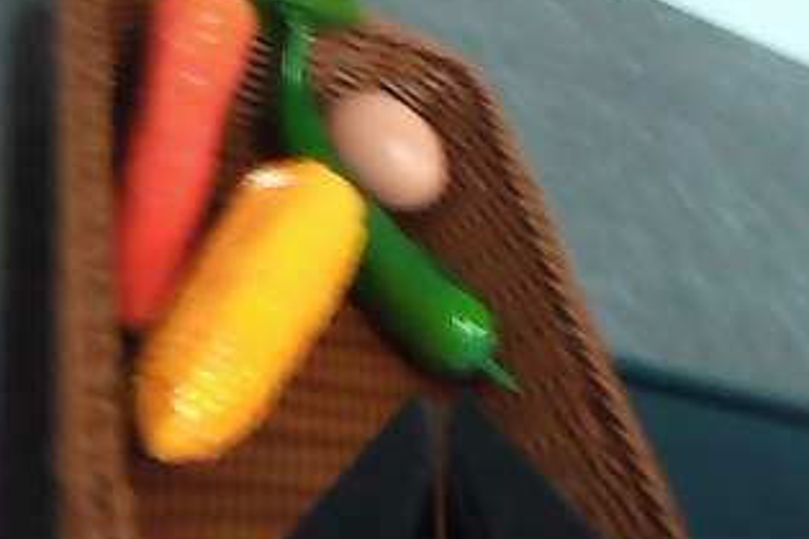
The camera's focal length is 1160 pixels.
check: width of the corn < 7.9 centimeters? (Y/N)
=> Y
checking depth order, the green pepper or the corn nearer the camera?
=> corn
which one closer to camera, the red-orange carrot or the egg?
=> red-orange carrot
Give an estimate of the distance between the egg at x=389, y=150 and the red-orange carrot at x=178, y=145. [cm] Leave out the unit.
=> 10.3
